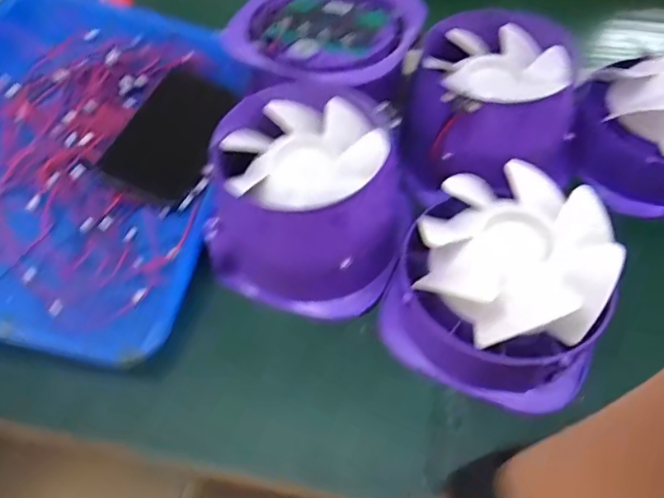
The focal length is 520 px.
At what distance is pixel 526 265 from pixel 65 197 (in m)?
0.331

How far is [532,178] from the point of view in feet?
1.075

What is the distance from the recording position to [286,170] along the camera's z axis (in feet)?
1.111

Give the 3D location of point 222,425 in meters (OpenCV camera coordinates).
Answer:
(-0.078, 0.125, 0.371)

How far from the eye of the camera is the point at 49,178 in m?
0.399

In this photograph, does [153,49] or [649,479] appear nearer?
[649,479]

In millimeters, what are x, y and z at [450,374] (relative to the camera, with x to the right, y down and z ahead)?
(75, 79, 330)

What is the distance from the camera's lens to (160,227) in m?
0.403

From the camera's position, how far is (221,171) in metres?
0.343

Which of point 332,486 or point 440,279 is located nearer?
point 440,279

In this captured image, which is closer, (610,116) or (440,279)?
(440,279)

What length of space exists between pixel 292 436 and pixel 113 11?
0.420 metres

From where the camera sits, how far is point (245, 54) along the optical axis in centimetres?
38.4

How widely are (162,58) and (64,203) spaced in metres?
0.181

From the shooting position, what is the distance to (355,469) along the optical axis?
36.7 cm

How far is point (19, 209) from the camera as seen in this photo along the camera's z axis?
1.258 feet

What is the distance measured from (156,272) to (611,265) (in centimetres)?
29.5

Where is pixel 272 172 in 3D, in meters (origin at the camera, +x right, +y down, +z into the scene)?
(-0.038, -0.049, 0.338)

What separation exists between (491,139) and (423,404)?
19.1 cm

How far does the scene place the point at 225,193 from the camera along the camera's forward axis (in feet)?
1.126

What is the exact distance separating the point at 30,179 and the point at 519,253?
13.82 inches

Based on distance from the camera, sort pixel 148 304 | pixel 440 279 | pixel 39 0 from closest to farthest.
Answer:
pixel 440 279, pixel 148 304, pixel 39 0

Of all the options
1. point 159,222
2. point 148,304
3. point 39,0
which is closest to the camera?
point 148,304
